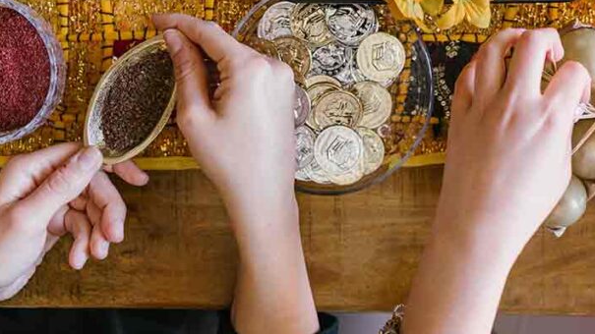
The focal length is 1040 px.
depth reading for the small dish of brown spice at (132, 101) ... 694 mm.
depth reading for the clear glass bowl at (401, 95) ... 728 mm.
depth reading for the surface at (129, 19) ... 740 mm.
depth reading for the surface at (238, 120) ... 674 mm.
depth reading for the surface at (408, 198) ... 742 mm.
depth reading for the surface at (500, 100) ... 642 mm.
